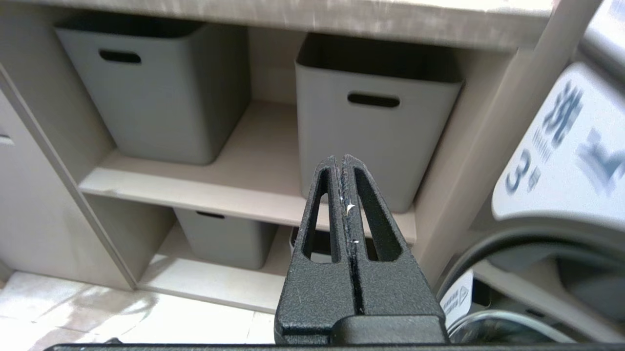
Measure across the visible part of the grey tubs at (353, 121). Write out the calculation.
Real size ≈ 23.8 cm
Opposite edges: (297, 114), (442, 132)
Size in pixels = √((442 - 297)² + (132 - 114)²) = 146 px
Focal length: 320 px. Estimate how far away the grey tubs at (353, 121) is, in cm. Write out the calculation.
Depth = focal length · real size / size in pixels = 320 · 23.8 / 146 = 52.2 cm
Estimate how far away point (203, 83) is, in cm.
62.1
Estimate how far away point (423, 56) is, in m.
0.645
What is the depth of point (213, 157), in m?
0.737
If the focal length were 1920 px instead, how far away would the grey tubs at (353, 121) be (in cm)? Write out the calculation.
Depth = focal length · real size / size in pixels = 1920 · 23.8 / 146 = 313.0 cm
